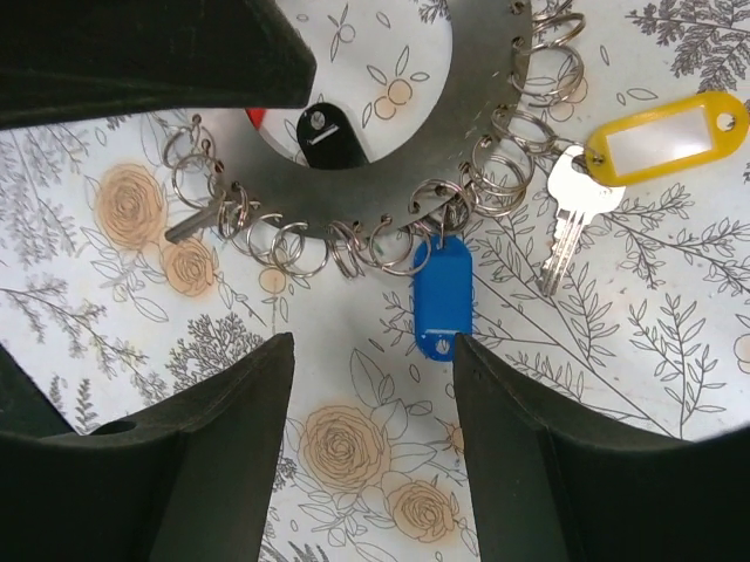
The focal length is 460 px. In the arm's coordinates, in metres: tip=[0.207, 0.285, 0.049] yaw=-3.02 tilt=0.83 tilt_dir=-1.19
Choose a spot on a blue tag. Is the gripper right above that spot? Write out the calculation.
Blue tag: pixel (443, 289)
Spot straight below the gripper: (396, 327)
Gap right in the picture: about 0.019 m
Gap up in the picture: about 0.017 m
Picture right, in the arm's axes = (cos(yaw), sin(yaw)) = (cos(-3.02), sin(-3.02)) = (-0.993, -0.121)
Picture up, in the arm's axes = (-sin(yaw), cos(yaw)) = (0.121, -0.993)
Move = gap right * picture right + gap up * picture up = 0.019 * (-0.993, -0.121) + 0.017 * (0.121, -0.993) = (-0.017, -0.019) m
Target = tip + move = (0.207, 0.285) + (-0.017, -0.019) = (0.190, 0.266) m
Length of the move = sqrt((-0.017)^2 + (-0.019)^2) = 0.025 m
Lined up (within 0.02 m)? 0.025 >= 0.02, so no
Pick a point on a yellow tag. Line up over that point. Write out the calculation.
Yellow tag: pixel (699, 129)
Spot straight below the gripper: (396, 327)
Gap right in the picture: about 0.100 m
Gap up in the picture: about 0.070 m
Picture right, in the arm's axes = (cos(yaw), sin(yaw)) = (cos(-3.02), sin(-3.02)) = (-0.993, -0.121)
Picture up, in the arm's axes = (-sin(yaw), cos(yaw)) = (0.121, -0.993)
Move = gap right * picture right + gap up * picture up = 0.100 * (-0.993, -0.121) + 0.070 * (0.121, -0.993) = (-0.091, -0.082) m
Target = tip + move = (0.207, 0.285) + (-0.091, -0.082) = (0.116, 0.203) m
Length of the move = sqrt((-0.091)^2 + (-0.082)^2) = 0.122 m
Lined up to begin with (within 0.02 m)? 0.122 >= 0.02, so no
